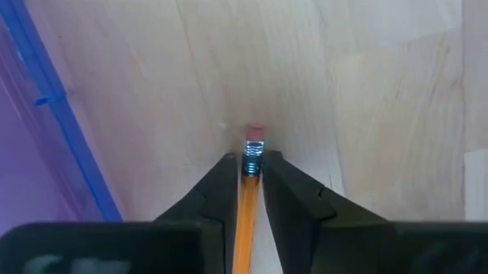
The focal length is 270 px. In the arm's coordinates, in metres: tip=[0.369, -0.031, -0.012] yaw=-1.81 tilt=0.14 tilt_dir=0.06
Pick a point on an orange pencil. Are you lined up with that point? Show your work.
Orange pencil: at (246, 212)
Spot straight below the gripper: (247, 170)
Offset right in the image ≈ 0.000 m
Offset up in the image ≈ -0.016 m
Image right, in the arm's axes = (cos(yaw), sin(yaw)) = (cos(-1.81), sin(-1.81)) = (-0.237, -0.972)
Image up, in the arm's axes = (-sin(yaw), cos(yaw)) = (0.972, -0.237)
Move = offset right × image right + offset up × image up = 0.000 × (-0.237, -0.972) + (-0.016) × (0.972, -0.237) = (-0.016, 0.004) m
Target = tip + move = (0.369, -0.031) + (-0.016, 0.004) = (0.353, -0.027) m
Distance to move = √((-0.016)² + 0.004²) = 0.016 m
Lined up (within 0.02 m)? 0.016 < 0.02, so yes
